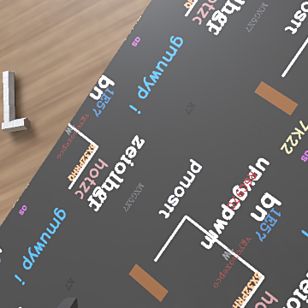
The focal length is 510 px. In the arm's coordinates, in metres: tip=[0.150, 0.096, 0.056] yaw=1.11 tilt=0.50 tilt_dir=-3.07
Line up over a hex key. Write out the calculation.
Hex key: pixel (10, 106)
Spot straight below the gripper: (270, 282)
Gap right in the image ≈ -0.162 m
Gap up in the image ≈ 0.085 m
Image right, in the arm's axes = (cos(yaw), sin(yaw)) = (cos(1.11), sin(1.11)) = (0.445, 0.896)
Image up, in the arm's axes = (-sin(yaw), cos(yaw)) = (-0.896, 0.445)
Move = gap right × image right + gap up × image up = -0.162 × (0.445, 0.896) + 0.085 × (-0.896, 0.445) = (-0.148, -0.107) m
Goal = tip + move = (0.150, 0.096) + (-0.148, -0.107) = (0.002, -0.011) m
Length of the move = √((-0.148)² + (-0.107)²) = 0.183 m
Already lined up (within 0.02 m)? 0.183 ≥ 0.02, so no
